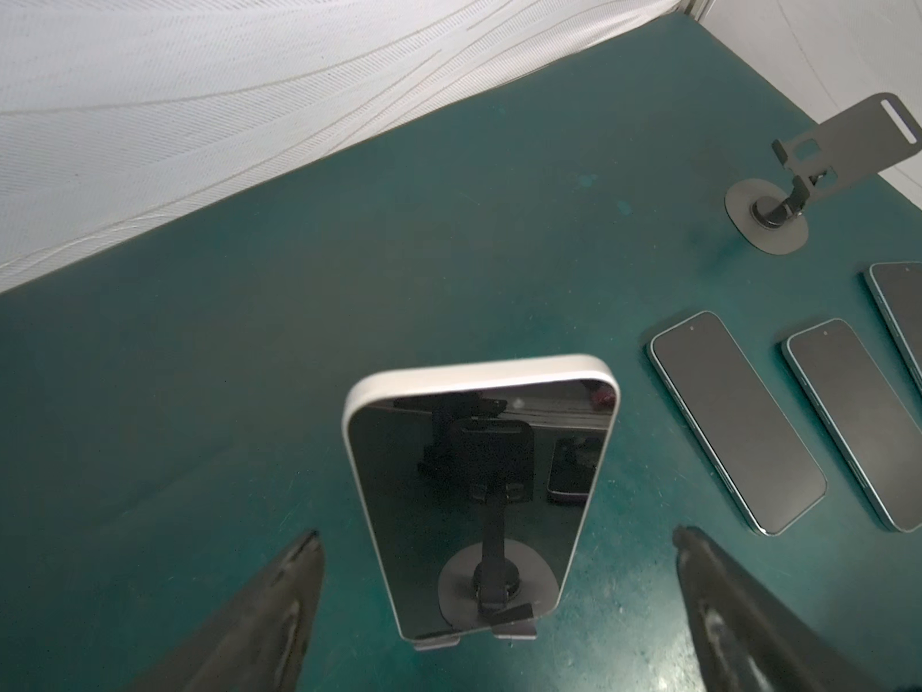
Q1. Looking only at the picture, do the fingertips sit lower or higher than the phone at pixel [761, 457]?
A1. The fingertips are lower in the picture.

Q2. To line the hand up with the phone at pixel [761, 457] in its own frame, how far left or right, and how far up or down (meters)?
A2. Shift 0.187 meters right and 0.111 meters down.

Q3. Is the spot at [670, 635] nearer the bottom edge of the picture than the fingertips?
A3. Yes.

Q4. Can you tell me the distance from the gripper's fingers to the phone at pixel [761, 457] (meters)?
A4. 0.262 meters away.

